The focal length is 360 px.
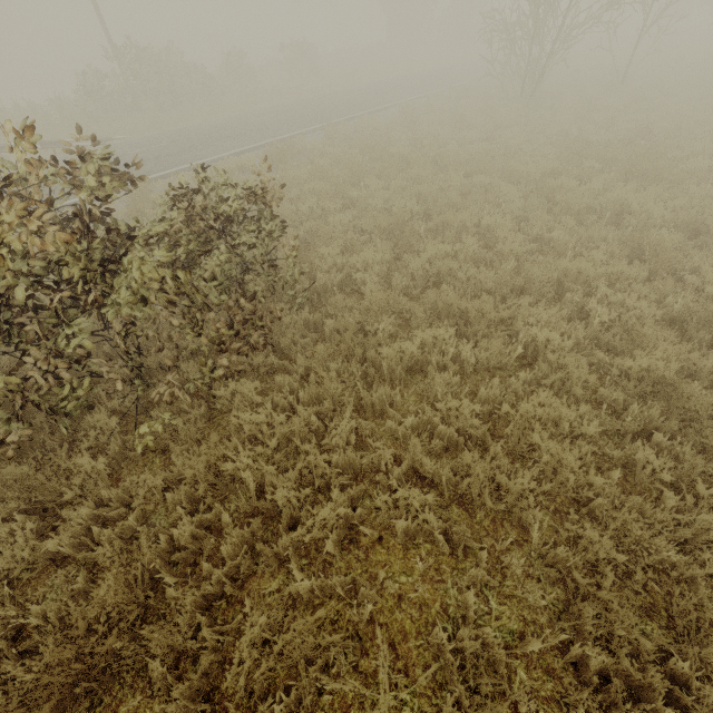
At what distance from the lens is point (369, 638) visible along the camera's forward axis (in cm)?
280

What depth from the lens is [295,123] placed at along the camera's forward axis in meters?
16.4

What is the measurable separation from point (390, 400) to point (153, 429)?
2757mm

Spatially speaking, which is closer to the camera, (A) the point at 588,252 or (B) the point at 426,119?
(A) the point at 588,252

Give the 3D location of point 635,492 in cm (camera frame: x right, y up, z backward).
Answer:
(272, -133, -348)

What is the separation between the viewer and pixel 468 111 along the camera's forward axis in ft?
53.0

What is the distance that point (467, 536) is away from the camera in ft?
10.1

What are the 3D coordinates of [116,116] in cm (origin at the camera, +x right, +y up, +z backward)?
(-1392, 1392, -2067)

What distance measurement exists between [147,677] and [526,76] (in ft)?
70.6

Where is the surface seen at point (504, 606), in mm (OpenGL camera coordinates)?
(1197, -2028, -2891)

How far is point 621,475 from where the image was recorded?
3334mm

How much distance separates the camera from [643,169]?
8375 mm

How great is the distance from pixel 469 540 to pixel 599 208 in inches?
308

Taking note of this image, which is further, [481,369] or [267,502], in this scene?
[481,369]

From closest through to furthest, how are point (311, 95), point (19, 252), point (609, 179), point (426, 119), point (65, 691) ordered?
point (65, 691) → point (19, 252) → point (609, 179) → point (426, 119) → point (311, 95)

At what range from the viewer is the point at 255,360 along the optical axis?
4598 mm

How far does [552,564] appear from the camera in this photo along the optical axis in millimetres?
3078

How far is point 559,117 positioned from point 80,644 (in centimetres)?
1757

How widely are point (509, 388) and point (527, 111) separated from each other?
14.7 metres

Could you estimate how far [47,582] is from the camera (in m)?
3.15

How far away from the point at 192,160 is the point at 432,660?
15.2m

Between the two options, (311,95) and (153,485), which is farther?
(311,95)

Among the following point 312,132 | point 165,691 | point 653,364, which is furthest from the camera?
point 312,132
